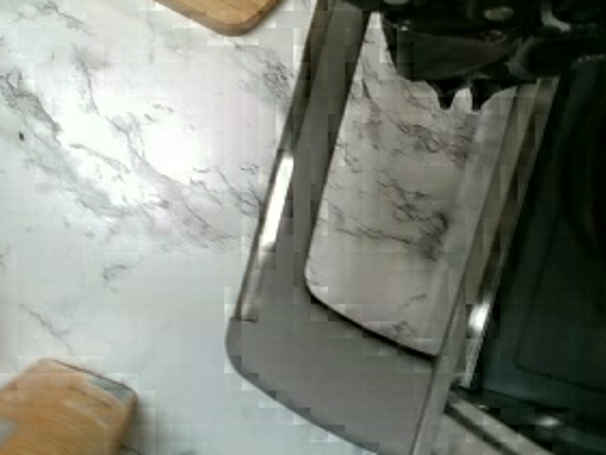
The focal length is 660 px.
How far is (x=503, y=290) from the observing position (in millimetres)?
335

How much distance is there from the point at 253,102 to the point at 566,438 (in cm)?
22.3

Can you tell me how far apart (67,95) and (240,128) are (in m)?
0.088

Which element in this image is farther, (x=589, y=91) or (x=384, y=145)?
(x=384, y=145)

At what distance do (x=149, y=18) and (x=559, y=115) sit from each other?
21.7 cm

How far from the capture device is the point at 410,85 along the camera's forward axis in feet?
1.208

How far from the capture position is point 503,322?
33.5 cm

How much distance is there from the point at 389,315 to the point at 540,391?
87 millimetres

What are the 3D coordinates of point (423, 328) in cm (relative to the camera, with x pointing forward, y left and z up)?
(37.0, -6.8, -5.7)

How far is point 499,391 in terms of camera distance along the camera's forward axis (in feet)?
1.095

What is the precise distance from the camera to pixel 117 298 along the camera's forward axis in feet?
1.158

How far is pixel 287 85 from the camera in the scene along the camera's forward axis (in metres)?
0.361

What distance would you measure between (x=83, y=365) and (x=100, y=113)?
0.130 metres

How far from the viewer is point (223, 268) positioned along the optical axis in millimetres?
358

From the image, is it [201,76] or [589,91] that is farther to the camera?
[201,76]

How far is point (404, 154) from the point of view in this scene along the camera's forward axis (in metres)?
0.368

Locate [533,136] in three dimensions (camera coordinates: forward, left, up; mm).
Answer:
(329, -117, 46)

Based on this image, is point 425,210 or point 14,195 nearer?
point 14,195

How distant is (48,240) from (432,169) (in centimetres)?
20.6

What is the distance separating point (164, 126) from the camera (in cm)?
35.3

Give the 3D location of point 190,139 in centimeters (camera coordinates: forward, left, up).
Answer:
(35.5, 5.9, 4.7)
